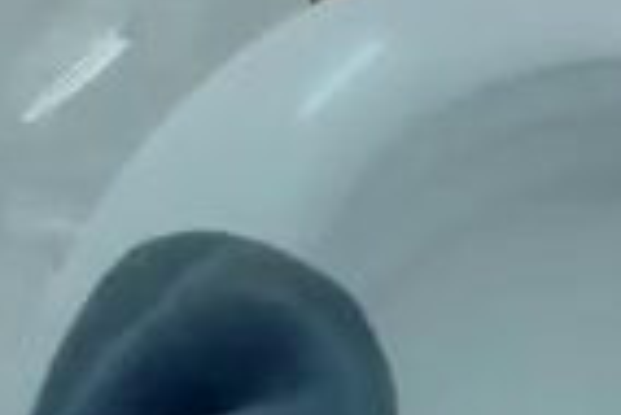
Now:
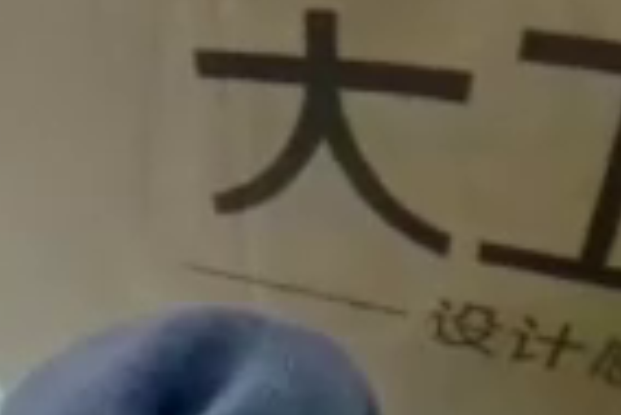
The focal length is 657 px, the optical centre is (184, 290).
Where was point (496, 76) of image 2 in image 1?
out of view
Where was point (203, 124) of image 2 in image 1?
out of view
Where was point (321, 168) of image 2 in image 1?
out of view
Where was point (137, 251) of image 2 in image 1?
out of view
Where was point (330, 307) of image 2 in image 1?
out of view
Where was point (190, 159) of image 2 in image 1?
out of view
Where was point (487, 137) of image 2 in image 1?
out of view
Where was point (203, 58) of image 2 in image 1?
out of view
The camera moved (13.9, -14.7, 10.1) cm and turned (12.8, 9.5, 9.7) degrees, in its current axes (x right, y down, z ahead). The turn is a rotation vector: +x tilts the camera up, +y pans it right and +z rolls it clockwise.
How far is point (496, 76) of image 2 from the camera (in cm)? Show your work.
Match in image 1: out of view, so can't triangulate
Depth by eye ≈ 15.1 cm
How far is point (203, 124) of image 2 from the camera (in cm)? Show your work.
Match in image 1: out of view, so can't triangulate
Depth by eye ≈ 20.5 cm
